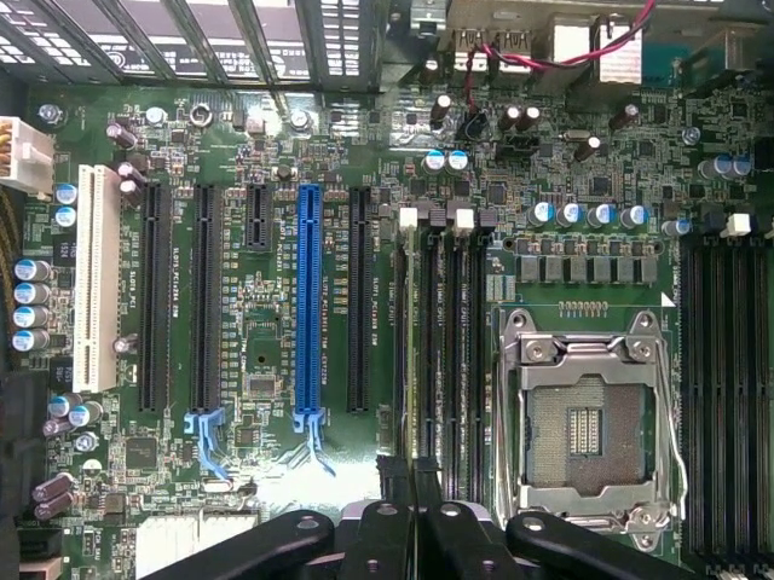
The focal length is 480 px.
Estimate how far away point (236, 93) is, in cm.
20.0
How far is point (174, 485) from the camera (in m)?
0.19
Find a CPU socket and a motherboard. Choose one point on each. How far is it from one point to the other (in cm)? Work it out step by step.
CPU socket: pixel (595, 453), depth ≈ 20.2 cm
Motherboard: pixel (278, 295), depth ≈ 19.8 cm
Difference across the image ≈ 15.0 cm
Depth difference = 20.2 − 19.8 = 0.4 cm
Straight-line distance = √(difference across the image² + depth difference²) = √(15.0² + 0.4²) = 15.0 cm
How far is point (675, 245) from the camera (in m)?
0.21
